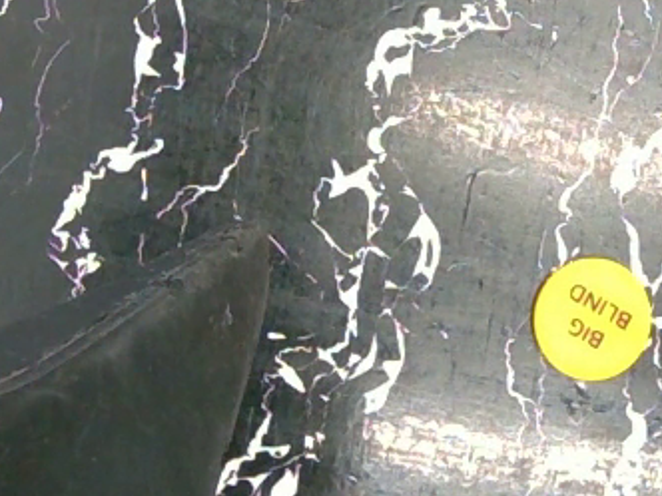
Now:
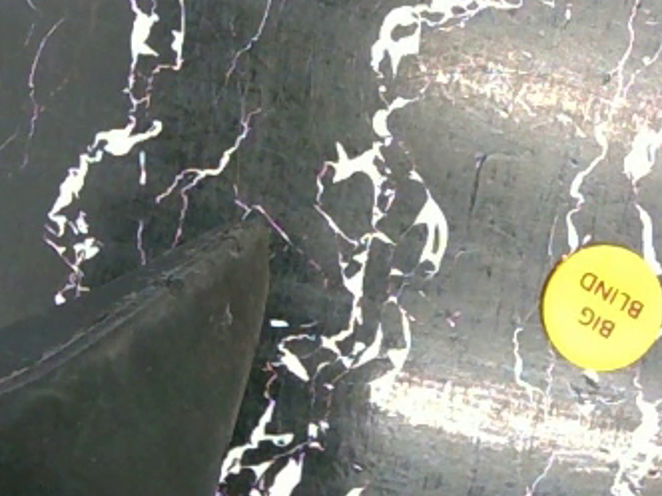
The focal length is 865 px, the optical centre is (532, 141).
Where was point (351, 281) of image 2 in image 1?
[347, 294]
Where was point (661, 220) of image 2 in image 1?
[647, 233]
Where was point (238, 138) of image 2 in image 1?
[237, 155]
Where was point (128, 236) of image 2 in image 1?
[129, 250]
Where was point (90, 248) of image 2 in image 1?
[92, 262]
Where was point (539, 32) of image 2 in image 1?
[527, 53]
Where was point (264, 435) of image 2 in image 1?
[260, 446]
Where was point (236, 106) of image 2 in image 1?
[235, 124]
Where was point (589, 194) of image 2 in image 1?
[577, 208]
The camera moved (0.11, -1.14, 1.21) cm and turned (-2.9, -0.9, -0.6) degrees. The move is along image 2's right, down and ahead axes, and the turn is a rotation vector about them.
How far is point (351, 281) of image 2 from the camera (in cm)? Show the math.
In image 1: (347, 294)
Lens distortion: small
Corrected for the turn = (347, 294) rotated by (2.9, 0.9, 0.6) degrees = (361, 247)
Disparity in y = 247 − 281 = -34 px
Pixels from centre = 247 − 141 = 106 px
Depth = (focal length × move down − pixels from centre × move ahead) ÷ disparity = (865 × (-1.14) − 106 × 1.21) ÷ (-34) = (-986.1 − 128.26) ÷ (-34) = -1114.36 ÷ (-34) = 32.8 cm
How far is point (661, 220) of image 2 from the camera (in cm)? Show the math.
In image 1: (647, 233)
Lens distortion: small
Corrected for the turn = (647, 233) rotated by (2.9, 0.9, 0.6) degrees = (660, 190)
Disparity in y = 190 − 220 = -30 px
Pixels from centre = 190 − 141 = 49 px
Depth = (focal length × move down − pixels from centre × move ahead) ÷ disparity = (865 × (-1.14) − 49 × 1.21) ÷ (-30) = (-986.1 − 59.29) ÷ (-30) = -1045.39 ÷ (-30) = 34.8 cm
